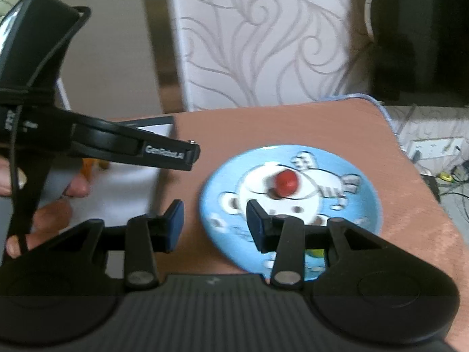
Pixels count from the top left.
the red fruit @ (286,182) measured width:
29 millimetres
